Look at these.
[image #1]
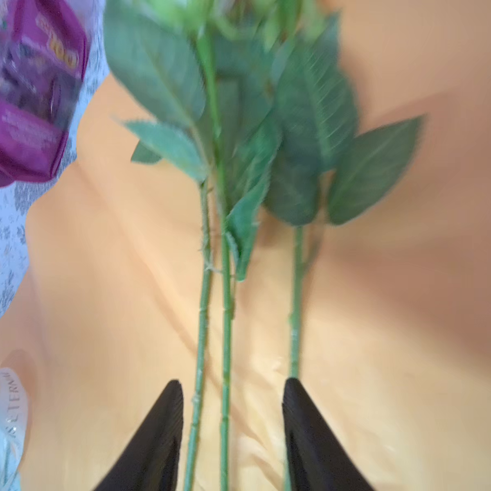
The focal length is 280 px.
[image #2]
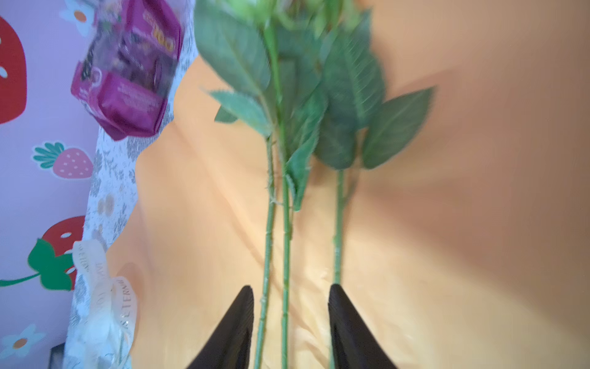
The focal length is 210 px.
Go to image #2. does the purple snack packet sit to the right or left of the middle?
left
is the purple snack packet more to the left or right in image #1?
left
